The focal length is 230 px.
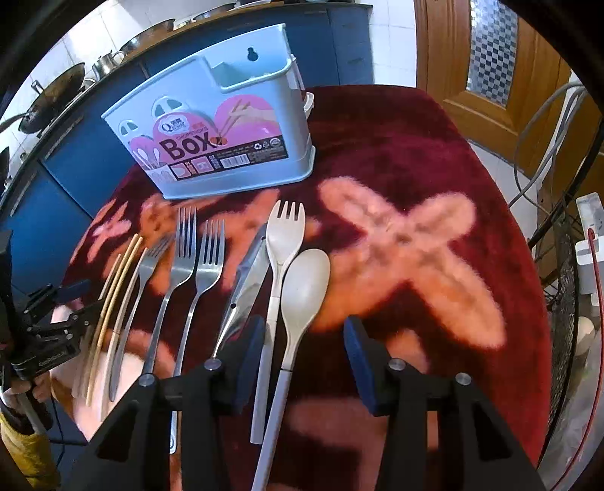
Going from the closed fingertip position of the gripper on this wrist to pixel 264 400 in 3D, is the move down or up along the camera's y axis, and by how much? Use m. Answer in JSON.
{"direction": "down", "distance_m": 0.039}

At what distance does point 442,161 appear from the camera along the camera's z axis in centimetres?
19.1

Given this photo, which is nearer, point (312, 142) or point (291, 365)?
point (291, 365)

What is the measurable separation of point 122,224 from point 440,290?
1.142 feet

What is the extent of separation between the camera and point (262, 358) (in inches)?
4.77

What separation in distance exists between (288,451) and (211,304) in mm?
108

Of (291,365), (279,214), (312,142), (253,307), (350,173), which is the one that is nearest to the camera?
(291,365)

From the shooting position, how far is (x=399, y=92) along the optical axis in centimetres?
29.0

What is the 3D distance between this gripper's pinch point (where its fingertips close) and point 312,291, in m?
0.02

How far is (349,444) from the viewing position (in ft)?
0.30

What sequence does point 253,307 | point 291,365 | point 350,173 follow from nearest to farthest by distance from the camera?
point 291,365, point 253,307, point 350,173

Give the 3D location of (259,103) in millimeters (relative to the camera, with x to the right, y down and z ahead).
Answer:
(-32, -116, 139)

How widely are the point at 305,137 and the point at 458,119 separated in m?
1.39

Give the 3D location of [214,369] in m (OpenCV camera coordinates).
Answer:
(-0.031, 0.038, 0.071)

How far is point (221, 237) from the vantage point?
175 millimetres

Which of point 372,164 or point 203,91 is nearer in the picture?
point 203,91

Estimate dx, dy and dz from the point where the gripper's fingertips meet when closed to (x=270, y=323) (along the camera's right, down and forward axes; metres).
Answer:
(-0.020, -0.001, 0.003)

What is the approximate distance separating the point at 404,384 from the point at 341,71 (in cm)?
134.3

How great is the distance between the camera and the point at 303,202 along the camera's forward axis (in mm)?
190

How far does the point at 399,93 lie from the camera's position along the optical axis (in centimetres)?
28.7

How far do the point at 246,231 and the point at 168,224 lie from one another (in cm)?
10.1

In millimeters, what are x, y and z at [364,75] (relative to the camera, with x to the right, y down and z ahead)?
(372, -1129, 1024)

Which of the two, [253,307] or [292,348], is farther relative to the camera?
[253,307]

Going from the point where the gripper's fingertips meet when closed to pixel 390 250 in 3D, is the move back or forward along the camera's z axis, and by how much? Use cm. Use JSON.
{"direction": "forward", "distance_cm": 1.9}

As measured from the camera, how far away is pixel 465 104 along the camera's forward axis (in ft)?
2.74

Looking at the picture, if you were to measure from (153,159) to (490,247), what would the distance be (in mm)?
315

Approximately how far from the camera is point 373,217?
169mm
